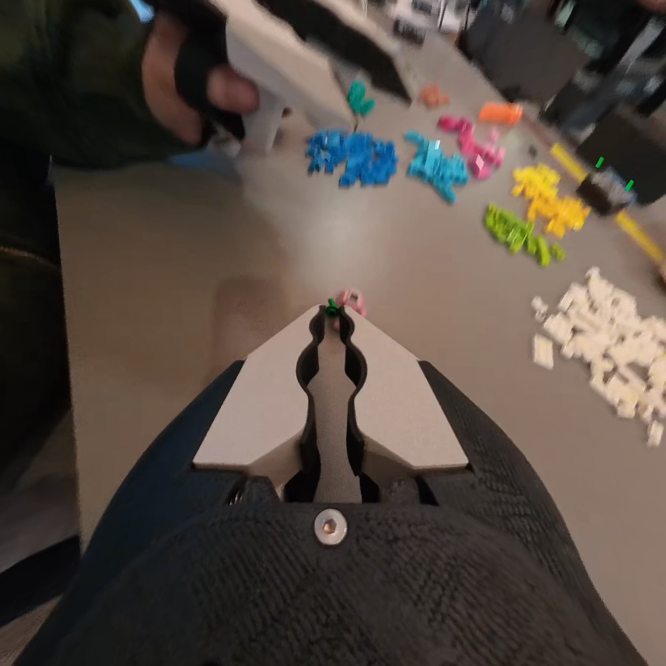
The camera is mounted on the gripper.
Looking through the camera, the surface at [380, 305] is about 0.216 metres away.
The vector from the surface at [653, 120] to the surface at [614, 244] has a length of 3.559 metres.
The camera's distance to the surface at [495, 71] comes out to 0.531 metres.
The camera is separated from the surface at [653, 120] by 2.368 metres.
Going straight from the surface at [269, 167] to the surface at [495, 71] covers 0.575 metres.
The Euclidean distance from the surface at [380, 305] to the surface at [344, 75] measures 0.142 metres.
